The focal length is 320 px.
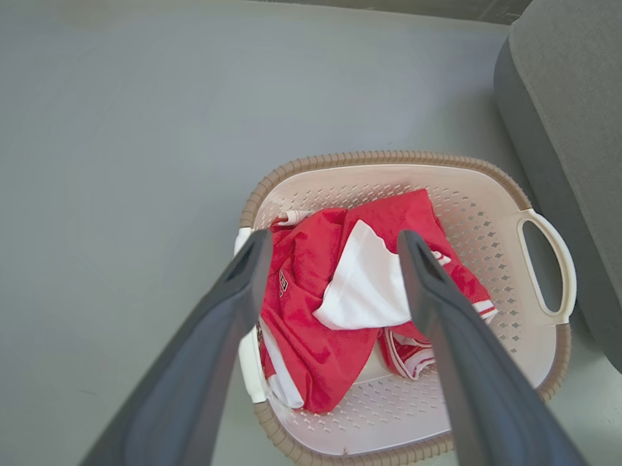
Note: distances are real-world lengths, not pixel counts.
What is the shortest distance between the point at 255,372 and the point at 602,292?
40.4 centimetres

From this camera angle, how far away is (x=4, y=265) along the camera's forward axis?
0.28m

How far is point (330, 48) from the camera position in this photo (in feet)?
1.50

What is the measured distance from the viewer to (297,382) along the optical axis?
0.26 meters

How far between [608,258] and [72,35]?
66.9 cm

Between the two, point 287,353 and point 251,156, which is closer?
point 287,353

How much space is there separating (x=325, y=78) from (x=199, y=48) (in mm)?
171

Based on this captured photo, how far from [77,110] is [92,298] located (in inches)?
8.03

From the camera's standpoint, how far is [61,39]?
1.148 ft

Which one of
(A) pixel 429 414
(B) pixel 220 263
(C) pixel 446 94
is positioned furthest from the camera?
(C) pixel 446 94

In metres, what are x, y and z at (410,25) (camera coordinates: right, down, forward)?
(0.172, -0.362, 0.518)

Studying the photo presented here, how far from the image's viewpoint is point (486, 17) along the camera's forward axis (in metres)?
0.57

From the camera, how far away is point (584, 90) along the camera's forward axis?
0.31m

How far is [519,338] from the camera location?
0.28m

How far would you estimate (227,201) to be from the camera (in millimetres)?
357

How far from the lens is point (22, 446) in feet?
0.84

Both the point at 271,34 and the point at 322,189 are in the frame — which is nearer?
the point at 322,189

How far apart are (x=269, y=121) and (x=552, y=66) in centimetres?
34.1

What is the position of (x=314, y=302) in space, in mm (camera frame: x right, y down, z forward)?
(3, 63, 286)

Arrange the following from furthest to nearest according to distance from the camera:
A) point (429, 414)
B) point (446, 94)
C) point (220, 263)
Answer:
point (446, 94), point (220, 263), point (429, 414)

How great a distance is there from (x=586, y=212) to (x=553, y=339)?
0.18 metres

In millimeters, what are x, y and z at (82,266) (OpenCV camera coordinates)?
(-218, 32, 302)

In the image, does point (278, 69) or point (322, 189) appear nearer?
point (322, 189)
